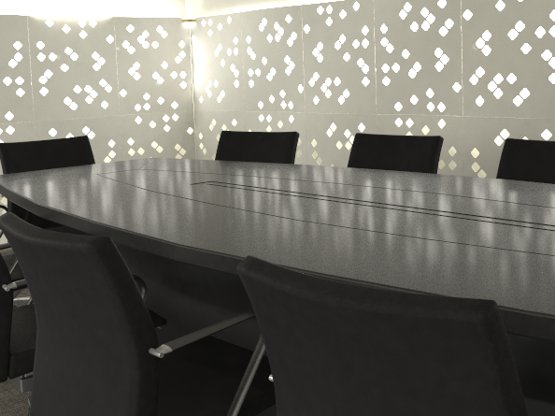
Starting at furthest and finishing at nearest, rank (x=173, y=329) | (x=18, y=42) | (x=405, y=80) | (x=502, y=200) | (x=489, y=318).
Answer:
(x=18, y=42) → (x=405, y=80) → (x=173, y=329) → (x=502, y=200) → (x=489, y=318)

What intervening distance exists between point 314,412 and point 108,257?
0.45 m

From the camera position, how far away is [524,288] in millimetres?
1349

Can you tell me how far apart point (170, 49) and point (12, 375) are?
401 centimetres

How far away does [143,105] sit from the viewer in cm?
569

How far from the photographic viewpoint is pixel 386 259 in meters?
1.59

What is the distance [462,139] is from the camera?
13.7ft

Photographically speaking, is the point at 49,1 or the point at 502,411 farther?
the point at 49,1

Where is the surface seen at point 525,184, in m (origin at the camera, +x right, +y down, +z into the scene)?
(0.74, -0.07, 2.46)

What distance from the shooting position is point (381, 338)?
1036 mm

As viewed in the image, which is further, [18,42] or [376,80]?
[18,42]

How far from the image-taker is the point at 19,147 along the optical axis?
11.9 feet

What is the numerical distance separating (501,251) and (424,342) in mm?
670

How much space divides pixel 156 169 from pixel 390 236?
162 centimetres

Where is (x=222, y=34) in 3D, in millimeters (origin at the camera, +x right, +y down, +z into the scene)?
(-372, -1181, 5587)

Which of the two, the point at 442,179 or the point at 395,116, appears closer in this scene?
the point at 442,179

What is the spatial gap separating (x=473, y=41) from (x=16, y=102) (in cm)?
279

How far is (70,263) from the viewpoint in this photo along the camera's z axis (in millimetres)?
1477

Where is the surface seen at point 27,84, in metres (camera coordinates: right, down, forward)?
(-1.54, -0.76, 5.13)

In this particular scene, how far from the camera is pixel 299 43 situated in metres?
4.99

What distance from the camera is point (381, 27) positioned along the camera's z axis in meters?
4.56

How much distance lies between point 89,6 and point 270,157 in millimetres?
2496

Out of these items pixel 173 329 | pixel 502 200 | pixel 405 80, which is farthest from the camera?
pixel 405 80
